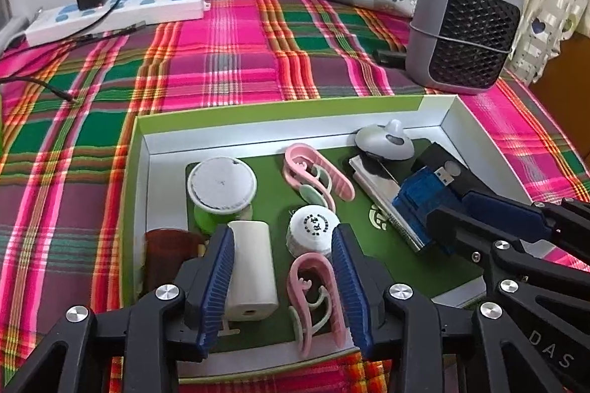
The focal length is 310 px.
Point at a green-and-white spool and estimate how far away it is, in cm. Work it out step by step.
Pixel: (221, 188)
Opposite edges: (193, 205), (253, 170)
Span in the image = sqrt((253 - 193)^2 + (205 - 170)^2) = 69 px
Physical span: about 3.4 cm
Depth = focal length * physical span / span in the image = 310 * 3.4 / 69 = 15.3 cm
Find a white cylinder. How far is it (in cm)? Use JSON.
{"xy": [251, 271], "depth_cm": 12.0}
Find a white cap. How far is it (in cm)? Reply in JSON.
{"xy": [312, 228], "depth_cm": 15.1}
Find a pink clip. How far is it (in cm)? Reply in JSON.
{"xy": [313, 293], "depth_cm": 13.7}
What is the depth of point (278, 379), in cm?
11.6
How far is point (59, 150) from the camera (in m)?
0.19
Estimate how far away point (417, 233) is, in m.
0.16
